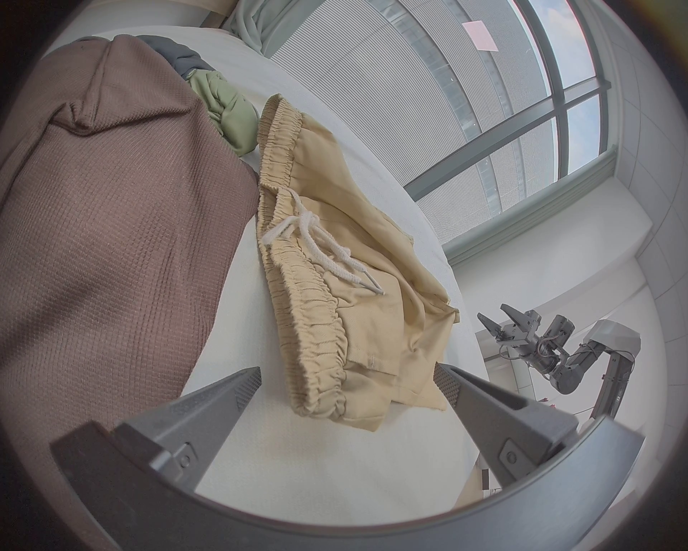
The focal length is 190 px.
So which is further, pixel (197, 362) or pixel (489, 294)?

Pixel (489, 294)

At what distance from the camera does pixel (428, 115) appear (millimeters)?

898 millimetres

Do you think pixel (196, 195) or pixel (421, 340) is closer to the camera?

Pixel (196, 195)

